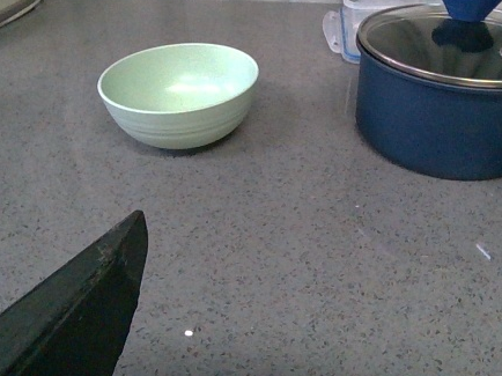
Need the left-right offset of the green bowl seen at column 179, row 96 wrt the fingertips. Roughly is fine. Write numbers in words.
five inches left
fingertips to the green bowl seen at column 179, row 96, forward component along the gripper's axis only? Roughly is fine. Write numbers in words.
thirteen inches
